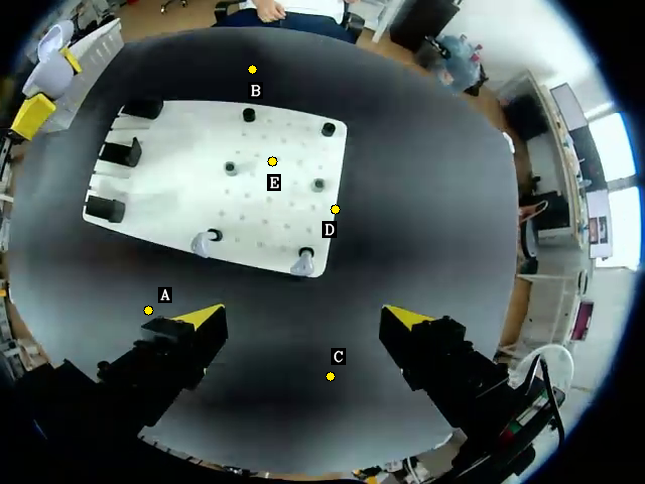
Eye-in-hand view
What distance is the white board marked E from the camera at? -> ~18.7 cm.
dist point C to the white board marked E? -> ~22.2 cm.
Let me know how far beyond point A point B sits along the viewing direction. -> ~3.6 cm.
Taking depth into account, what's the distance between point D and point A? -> ~21.4 cm.
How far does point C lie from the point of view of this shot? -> ~18.7 cm.
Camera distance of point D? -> ~19.3 cm.
